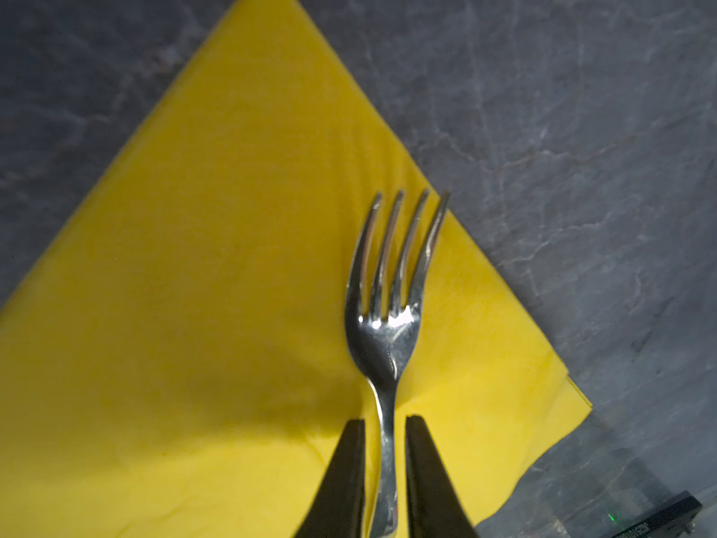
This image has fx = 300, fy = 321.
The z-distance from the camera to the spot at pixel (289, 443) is 9.7 cm.
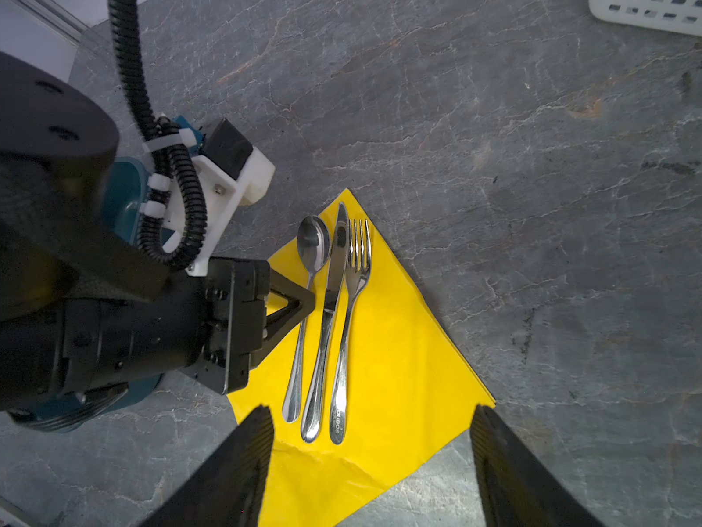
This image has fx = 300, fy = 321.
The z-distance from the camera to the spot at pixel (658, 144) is 17.7 cm.
